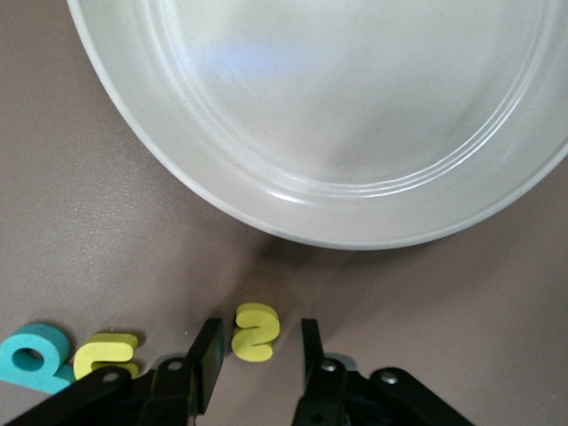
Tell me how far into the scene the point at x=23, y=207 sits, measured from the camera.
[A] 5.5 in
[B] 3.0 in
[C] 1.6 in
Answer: [A] 5.5 in
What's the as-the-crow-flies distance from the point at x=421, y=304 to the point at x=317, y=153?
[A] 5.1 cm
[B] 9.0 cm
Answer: [B] 9.0 cm
